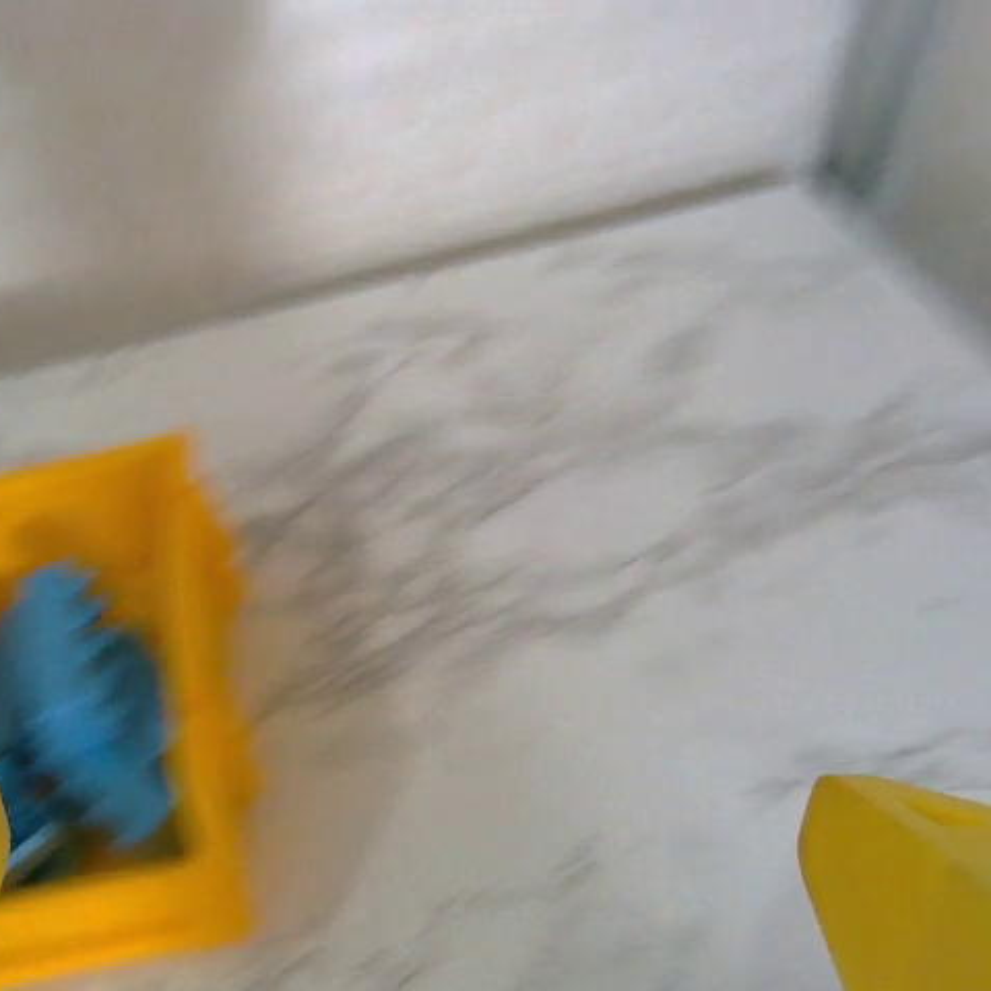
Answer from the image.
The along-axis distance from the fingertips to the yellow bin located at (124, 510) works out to 240 millimeters.
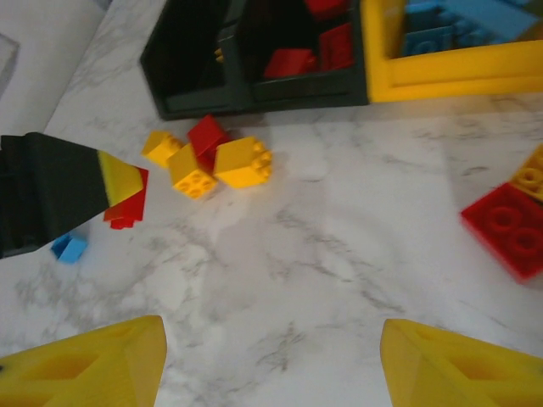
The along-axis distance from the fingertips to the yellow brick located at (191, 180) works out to 233 millimeters.
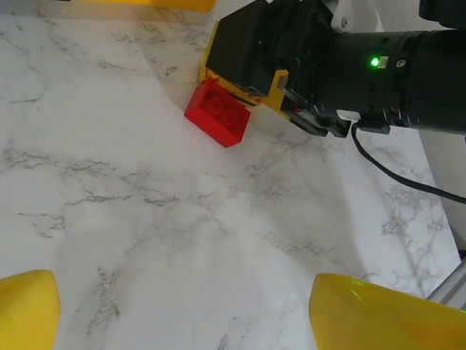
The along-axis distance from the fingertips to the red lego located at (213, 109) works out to 215 millimeters.
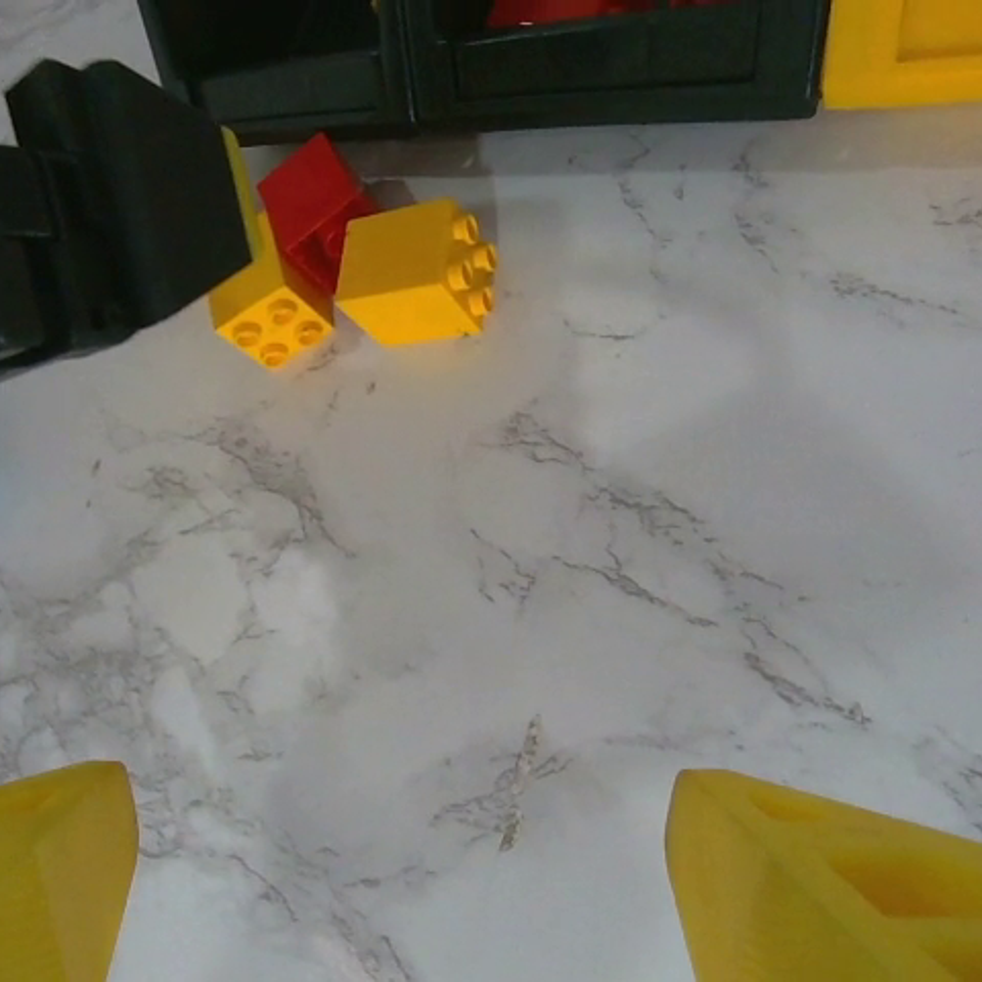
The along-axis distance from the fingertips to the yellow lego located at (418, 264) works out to 185 millimeters.
